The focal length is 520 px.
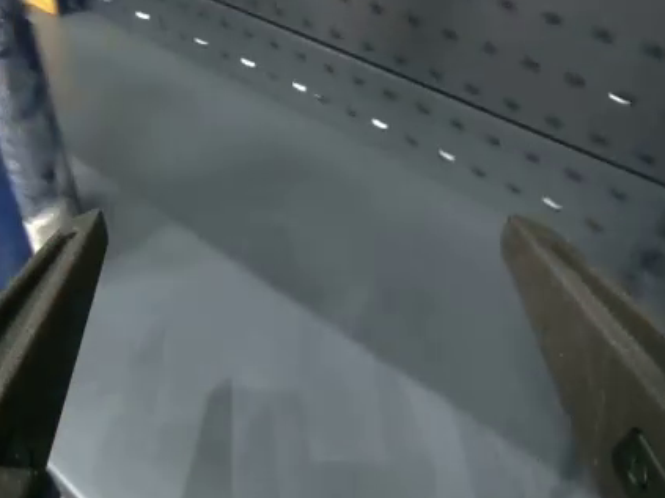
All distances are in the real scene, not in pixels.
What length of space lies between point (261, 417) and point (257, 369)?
0.024m

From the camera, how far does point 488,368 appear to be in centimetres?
26.8

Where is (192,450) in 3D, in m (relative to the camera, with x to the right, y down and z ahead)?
(-0.059, 0.085, 0.211)

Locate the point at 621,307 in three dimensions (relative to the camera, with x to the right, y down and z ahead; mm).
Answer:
(50, 10, 96)

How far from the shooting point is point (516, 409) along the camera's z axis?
25.4 centimetres

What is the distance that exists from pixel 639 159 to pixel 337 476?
0.790 ft

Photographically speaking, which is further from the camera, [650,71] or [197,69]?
[197,69]

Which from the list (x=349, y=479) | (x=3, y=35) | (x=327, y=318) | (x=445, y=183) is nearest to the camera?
(x=3, y=35)

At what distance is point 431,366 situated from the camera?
263 mm

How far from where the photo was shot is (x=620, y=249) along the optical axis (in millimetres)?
332

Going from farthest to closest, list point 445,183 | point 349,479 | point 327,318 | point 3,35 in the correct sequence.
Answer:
point 445,183
point 327,318
point 349,479
point 3,35

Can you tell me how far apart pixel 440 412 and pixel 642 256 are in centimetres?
16.9

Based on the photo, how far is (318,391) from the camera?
242mm

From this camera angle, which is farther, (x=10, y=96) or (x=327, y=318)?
(x=327, y=318)

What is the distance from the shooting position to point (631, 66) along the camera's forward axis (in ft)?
0.942

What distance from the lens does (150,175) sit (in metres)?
0.325

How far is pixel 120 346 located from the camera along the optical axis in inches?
9.33

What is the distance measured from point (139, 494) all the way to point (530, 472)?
166mm

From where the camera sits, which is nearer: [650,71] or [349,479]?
[349,479]

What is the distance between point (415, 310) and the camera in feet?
0.939

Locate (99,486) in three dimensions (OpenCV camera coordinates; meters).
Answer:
(-0.092, 0.094, 0.193)

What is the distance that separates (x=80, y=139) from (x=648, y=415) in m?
0.357

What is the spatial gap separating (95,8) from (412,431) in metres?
0.486
